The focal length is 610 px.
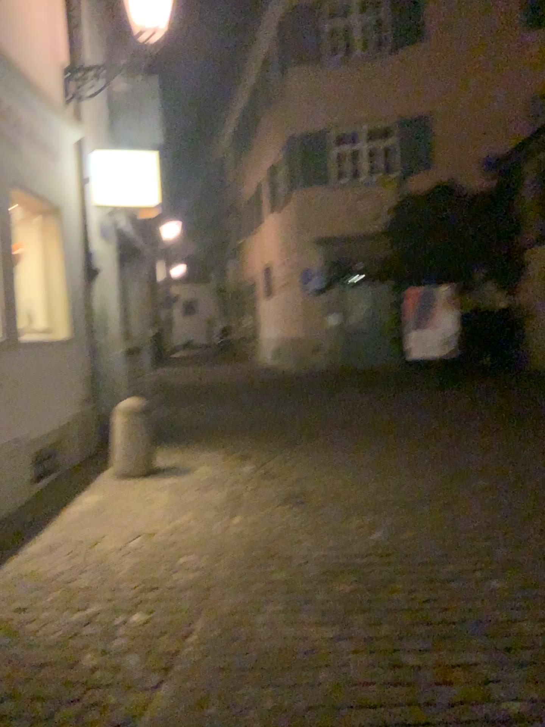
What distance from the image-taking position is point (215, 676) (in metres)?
2.45

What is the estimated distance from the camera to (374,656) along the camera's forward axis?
2.59 meters

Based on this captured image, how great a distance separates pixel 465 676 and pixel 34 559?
8.39 feet

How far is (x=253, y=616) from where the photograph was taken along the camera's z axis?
294cm

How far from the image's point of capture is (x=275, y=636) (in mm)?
2754

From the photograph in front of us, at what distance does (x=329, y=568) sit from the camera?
3.49m

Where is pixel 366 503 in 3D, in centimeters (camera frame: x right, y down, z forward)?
(74, 115, 471)

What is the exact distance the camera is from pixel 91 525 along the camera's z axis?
169 inches

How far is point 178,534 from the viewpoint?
13.4 feet

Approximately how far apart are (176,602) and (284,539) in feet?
3.41

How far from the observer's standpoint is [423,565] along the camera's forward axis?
3525 millimetres

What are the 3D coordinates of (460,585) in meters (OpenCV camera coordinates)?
(1.02, 1.24, 3.27)

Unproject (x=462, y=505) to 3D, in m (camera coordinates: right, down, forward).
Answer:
(1.47, 1.15, 4.64)

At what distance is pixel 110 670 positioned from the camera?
98.3 inches
